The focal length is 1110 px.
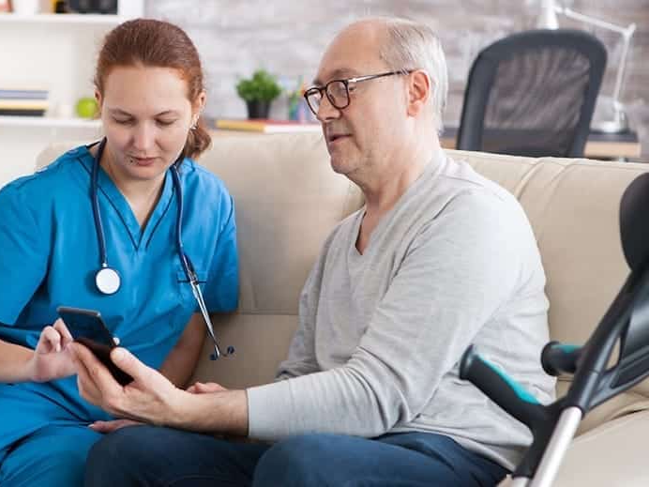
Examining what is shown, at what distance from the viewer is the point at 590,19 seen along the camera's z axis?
438 cm

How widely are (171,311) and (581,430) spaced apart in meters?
0.68

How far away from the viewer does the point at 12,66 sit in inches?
176

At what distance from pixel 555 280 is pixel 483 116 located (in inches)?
72.3

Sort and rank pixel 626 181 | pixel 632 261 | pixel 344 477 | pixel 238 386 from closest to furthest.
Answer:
pixel 632 261, pixel 344 477, pixel 626 181, pixel 238 386

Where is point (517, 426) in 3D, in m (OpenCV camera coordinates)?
(0.26, 0.25, 1.52)

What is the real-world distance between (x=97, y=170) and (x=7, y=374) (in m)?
0.36

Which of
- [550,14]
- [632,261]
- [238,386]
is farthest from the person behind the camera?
[550,14]

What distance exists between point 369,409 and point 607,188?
54cm

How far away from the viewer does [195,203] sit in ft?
6.08

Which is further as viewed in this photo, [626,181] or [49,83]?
[49,83]

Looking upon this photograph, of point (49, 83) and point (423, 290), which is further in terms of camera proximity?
point (49, 83)

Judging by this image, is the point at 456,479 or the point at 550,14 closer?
the point at 456,479

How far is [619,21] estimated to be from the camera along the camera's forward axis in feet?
14.5

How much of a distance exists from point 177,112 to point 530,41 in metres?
1.88

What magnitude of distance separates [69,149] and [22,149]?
258cm

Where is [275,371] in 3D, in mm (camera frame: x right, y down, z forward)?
(-86, 223, 1930)

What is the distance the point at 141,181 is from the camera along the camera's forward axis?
1801mm

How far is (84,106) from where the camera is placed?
432cm

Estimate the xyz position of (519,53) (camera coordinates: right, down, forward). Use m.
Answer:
(0.59, -0.58, 3.37)

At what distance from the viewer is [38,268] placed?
171cm

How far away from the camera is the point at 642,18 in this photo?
14.4 ft

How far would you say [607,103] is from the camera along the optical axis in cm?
437
